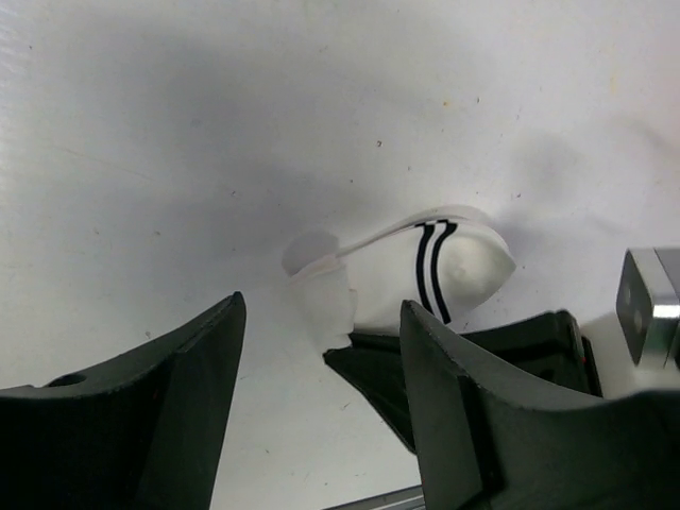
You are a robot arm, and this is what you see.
1. In this image, which is closer: the spot at pixel (289, 491) or the spot at pixel (661, 164)? Reply in plain English.
The spot at pixel (289, 491) is closer.
2. What distance separates the spot at pixel (311, 438) from the camera? Reply in plain English.
It's about 29cm away.
3. Length of the straight line joining the spot at pixel (661, 164) and the spot at pixel (289, 491)? Reply in plain English.
approx 40cm
4. Under 13cm from the camera, the spot at pixel (481, 322)?
No.
5. Tell me how far into the scene the spot at pixel (119, 154) sits, measured from the camera. Reply in plain English.
It's about 15cm away.
6. Which object lies further away from the lens, the spot at pixel (550, 50) or the spot at pixel (374, 75)? Reply in plain English.
The spot at pixel (550, 50).
